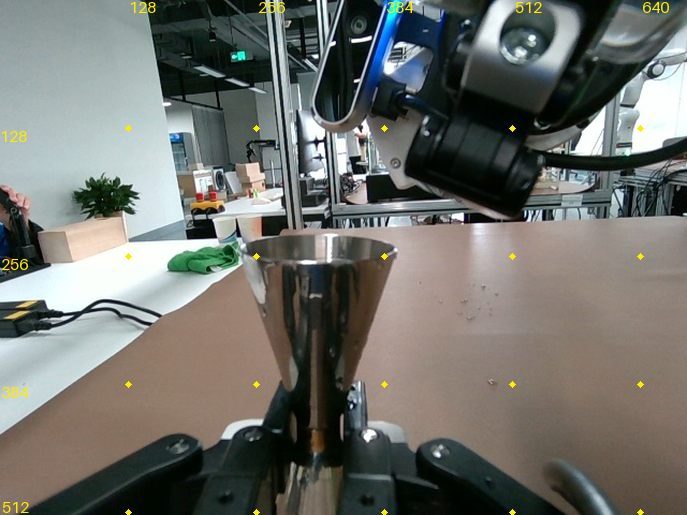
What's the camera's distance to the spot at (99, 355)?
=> 57.2 cm
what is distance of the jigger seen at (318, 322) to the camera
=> 10.3 cm
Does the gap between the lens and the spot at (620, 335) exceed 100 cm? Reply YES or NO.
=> NO
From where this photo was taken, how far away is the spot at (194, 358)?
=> 52.5 cm
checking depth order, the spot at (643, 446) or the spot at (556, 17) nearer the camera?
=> The spot at (556, 17)
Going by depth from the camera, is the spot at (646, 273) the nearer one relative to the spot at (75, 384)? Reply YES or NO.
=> NO
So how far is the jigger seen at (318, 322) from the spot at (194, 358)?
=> 47.4 cm
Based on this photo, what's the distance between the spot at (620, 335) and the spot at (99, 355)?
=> 68.2 cm
